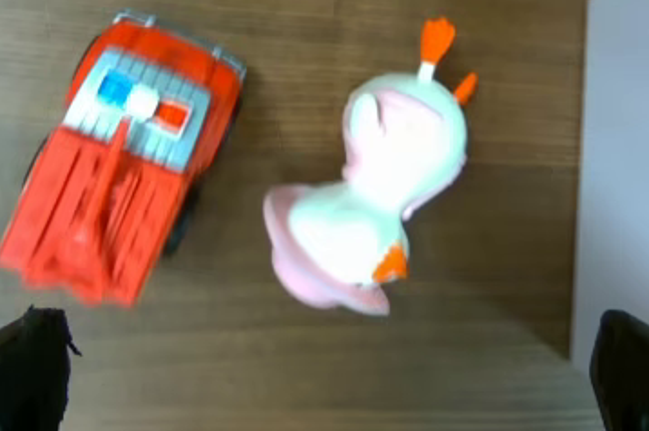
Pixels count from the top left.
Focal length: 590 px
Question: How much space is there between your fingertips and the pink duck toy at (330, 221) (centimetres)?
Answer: Looks like 13.1cm.

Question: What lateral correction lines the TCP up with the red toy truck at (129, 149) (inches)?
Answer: 2.5in left, roughly.

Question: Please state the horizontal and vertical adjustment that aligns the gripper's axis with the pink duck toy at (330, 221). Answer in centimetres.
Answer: It's 0.1cm left and 5.8cm down in the gripper's frame.

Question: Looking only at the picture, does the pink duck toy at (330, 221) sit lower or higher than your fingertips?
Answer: In the picture, the pink duck toy at (330, 221) appears higher than the fingertips.

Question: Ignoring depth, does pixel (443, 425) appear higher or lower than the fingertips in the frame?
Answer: In the frame, pixel (443, 425) appears lower than the fingertips.

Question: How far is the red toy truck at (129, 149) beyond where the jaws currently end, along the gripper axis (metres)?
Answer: 0.095m more.

